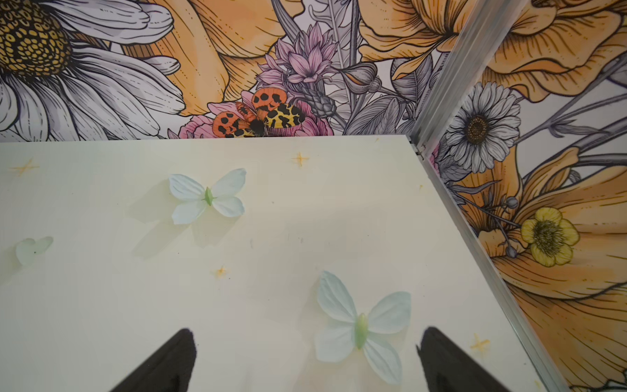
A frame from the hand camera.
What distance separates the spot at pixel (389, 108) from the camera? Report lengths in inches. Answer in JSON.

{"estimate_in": 17.0}

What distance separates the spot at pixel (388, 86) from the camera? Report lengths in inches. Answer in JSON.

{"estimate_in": 15.7}

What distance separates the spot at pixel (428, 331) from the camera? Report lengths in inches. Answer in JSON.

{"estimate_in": 3.5}

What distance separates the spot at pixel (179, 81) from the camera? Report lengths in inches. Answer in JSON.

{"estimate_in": 12.9}

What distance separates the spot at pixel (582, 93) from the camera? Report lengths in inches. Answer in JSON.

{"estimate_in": 9.6}

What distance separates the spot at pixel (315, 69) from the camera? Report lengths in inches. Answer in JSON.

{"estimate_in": 13.8}

